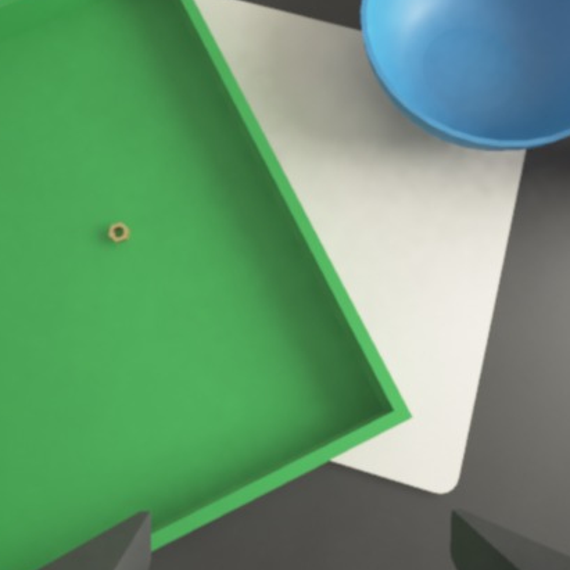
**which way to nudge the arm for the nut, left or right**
left

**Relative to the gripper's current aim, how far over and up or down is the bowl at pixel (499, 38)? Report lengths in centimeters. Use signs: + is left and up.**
[-13.7, 18.5]

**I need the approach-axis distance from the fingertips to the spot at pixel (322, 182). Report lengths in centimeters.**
20.5

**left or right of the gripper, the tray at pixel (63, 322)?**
left

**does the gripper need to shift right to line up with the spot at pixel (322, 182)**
Yes

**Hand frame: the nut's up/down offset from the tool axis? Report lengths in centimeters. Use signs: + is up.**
6.9

